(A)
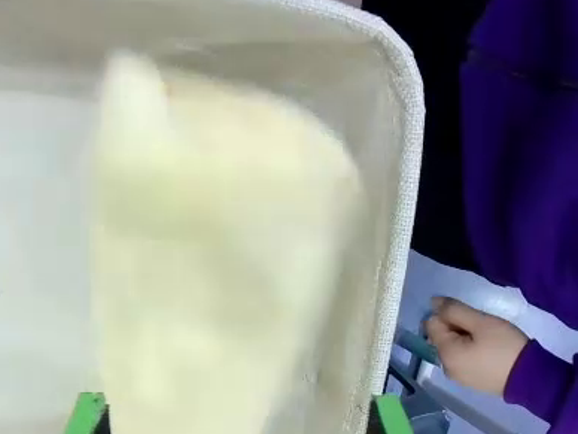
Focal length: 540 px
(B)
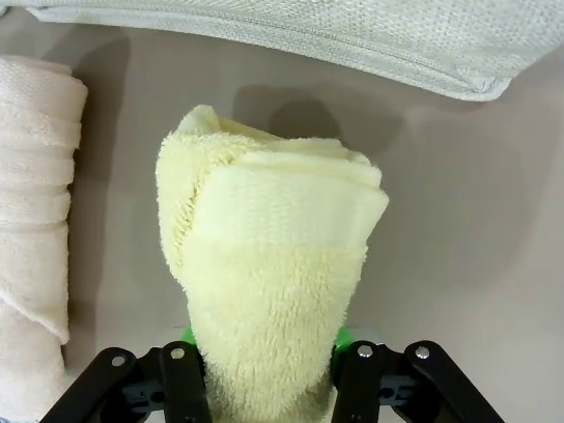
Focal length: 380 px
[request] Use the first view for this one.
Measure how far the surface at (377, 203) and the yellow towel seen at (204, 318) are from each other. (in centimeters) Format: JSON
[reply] {"answer_cm": 8.1}
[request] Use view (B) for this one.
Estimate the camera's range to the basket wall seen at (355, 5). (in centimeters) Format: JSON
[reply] {"answer_cm": 8.3}
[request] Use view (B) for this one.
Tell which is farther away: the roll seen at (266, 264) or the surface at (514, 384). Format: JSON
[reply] {"answer": "surface at (514, 384)"}
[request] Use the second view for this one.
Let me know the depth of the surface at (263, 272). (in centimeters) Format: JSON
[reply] {"answer_cm": 9.8}
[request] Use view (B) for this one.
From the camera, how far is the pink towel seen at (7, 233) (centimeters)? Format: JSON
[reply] {"answer_cm": 14.4}
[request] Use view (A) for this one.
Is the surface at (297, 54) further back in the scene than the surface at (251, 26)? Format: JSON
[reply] {"answer": true}
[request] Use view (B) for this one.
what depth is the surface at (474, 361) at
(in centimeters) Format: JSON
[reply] {"answer_cm": 16.3}
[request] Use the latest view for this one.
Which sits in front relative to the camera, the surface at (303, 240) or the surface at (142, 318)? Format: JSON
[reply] {"answer": "surface at (303, 240)"}
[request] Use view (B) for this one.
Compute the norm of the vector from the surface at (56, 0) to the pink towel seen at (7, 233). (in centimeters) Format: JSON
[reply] {"answer_cm": 10.8}
